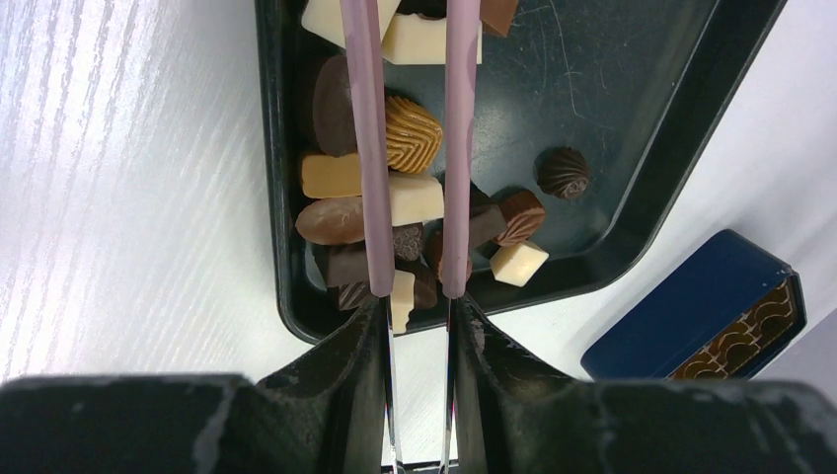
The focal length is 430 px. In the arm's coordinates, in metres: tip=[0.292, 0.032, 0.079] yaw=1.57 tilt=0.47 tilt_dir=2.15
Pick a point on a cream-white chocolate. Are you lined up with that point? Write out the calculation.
Cream-white chocolate: pixel (518, 259)
Going straight down, the gripper lands at: (361, 195)
Gap right in the image ≈ 0.086 m
Gap up in the image ≈ -0.055 m
Image right, in the arm's axes = (cos(yaw), sin(yaw)) = (cos(1.57), sin(1.57)) = (0.001, 1.000)
Image up, in the arm's axes = (-sin(yaw), cos(yaw)) = (-1.000, 0.001)
Move = gap right × image right + gap up × image up = 0.086 × (0.001, 1.000) + (-0.055) × (-1.000, 0.001) = (0.055, 0.086) m
New position = tip + move = (0.292, 0.032) + (0.055, 0.086) = (0.347, 0.118) m
Length of the move = √(0.055² + 0.086²) = 0.102 m
Lined up (within 0.02 m)? 0.102 ≥ 0.02, so no
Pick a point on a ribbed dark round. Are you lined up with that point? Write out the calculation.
Ribbed dark round: pixel (565, 170)
Going straight down, the gripper lands at: (361, 195)
Gap right in the image ≈ 0.110 m
Gap up in the image ≈ -0.004 m
Image right, in the arm's axes = (cos(yaw), sin(yaw)) = (cos(1.57), sin(1.57)) = (0.001, 1.000)
Image up, in the arm's axes = (-sin(yaw), cos(yaw)) = (-1.000, 0.001)
Move = gap right × image right + gap up × image up = 0.110 × (0.001, 1.000) + (-0.004) × (-1.000, 0.001) = (0.004, 0.110) m
New position = tip + move = (0.292, 0.032) + (0.004, 0.110) = (0.296, 0.142) m
Length of the move = √(0.004² + 0.110²) = 0.110 m
Lined up (within 0.02 m)? 0.110 ≥ 0.02, so no
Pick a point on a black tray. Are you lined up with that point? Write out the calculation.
Black tray: pixel (611, 74)
Going straight down, the gripper lands at: (361, 195)
Gap right in the image ≈ 0.137 m
Gap up in the image ≈ 0.041 m
Image right, in the arm's axes = (cos(yaw), sin(yaw)) = (cos(1.57), sin(1.57)) = (0.001, 1.000)
Image up, in the arm's axes = (-sin(yaw), cos(yaw)) = (-1.000, 0.001)
Move = gap right × image right + gap up × image up = 0.137 × (0.001, 1.000) + 0.041 × (-1.000, 0.001) = (-0.041, 0.137) m
New position = tip + move = (0.292, 0.032) + (-0.041, 0.137) = (0.251, 0.169) m
Length of the move = √((-0.041)² + 0.137²) = 0.143 m
Lined up (within 0.02 m)? 0.143 ≥ 0.02, so no
